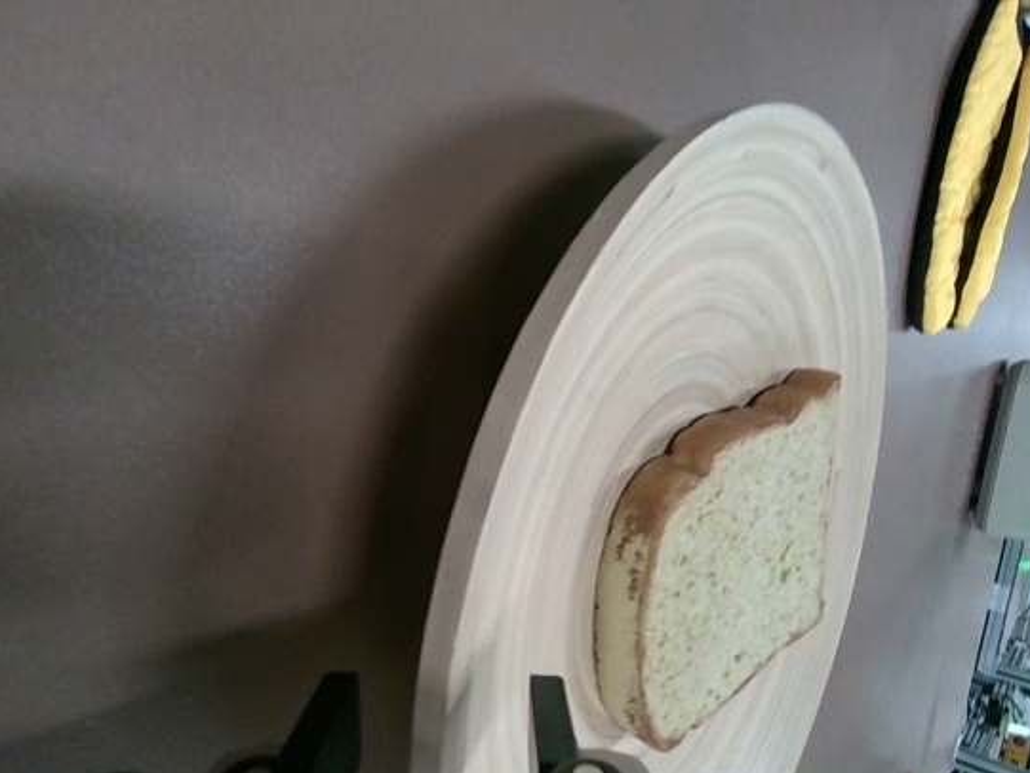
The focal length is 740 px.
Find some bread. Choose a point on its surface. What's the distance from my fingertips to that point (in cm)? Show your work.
Where the fingertips would meet: pixel (441, 744), depth ≈ 16.4 cm
Bread: pixel (730, 553), depth ≈ 26.3 cm
Ahead = object depth − fingertip depth = 26.3 − 16.4 = 9.9 cm
Right of the fingertips ≈ 9.7 cm
Down from the fingertips ≈ -3.1 cm
Distance = √(ahead² + right² + down²) = √(9.9² + 9.7² + (-3.1)²) = 14.2 cm
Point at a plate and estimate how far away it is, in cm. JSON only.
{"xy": [711, 326], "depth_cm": 25.1}
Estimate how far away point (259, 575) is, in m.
0.157
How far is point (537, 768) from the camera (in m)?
0.131
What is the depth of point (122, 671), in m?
0.137
